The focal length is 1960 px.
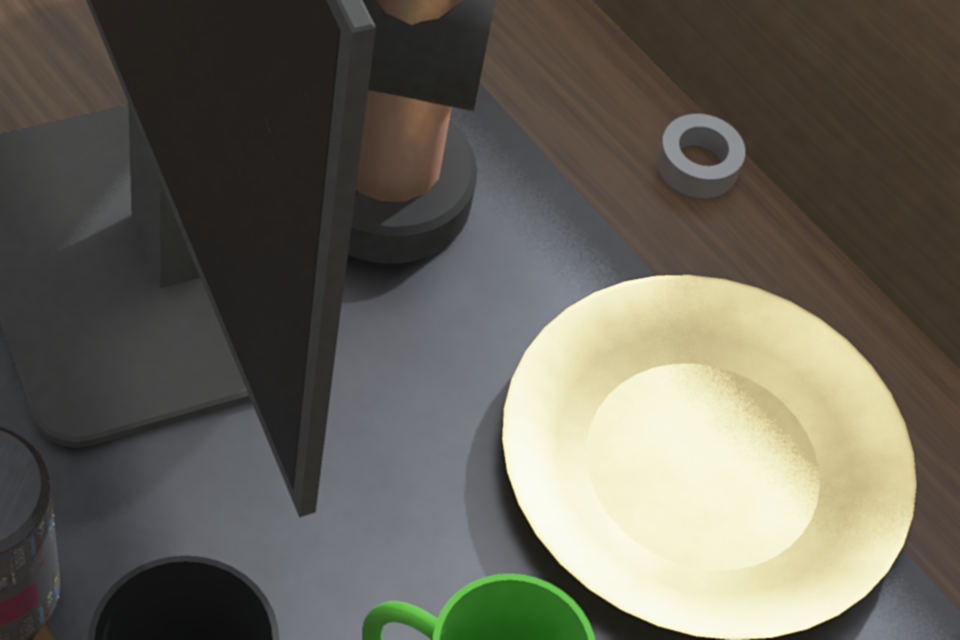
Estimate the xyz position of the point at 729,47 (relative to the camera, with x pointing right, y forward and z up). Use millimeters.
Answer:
(202, 1590, 221)

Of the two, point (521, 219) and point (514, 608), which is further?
point (521, 219)

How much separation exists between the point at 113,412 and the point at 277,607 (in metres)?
0.143

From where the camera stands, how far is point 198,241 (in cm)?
93.5

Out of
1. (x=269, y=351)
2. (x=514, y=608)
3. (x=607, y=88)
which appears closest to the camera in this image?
(x=269, y=351)

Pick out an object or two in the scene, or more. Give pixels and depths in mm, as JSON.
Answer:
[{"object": "plate", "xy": [709, 457], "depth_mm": 1109}]

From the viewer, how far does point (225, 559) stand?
3.409ft

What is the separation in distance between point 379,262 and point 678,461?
211 mm

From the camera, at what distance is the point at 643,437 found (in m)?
1.111

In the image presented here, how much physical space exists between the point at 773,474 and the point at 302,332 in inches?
15.97

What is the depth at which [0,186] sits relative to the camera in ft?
3.756

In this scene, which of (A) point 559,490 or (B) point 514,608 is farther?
(A) point 559,490

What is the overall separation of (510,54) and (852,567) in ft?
1.345

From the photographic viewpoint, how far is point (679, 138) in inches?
48.08

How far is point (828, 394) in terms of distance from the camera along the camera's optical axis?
1.135m

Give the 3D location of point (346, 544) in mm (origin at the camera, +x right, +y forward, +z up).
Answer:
(-72, 1053, -120)

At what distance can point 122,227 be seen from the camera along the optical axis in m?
1.139

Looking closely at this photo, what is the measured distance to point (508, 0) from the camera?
1.295m
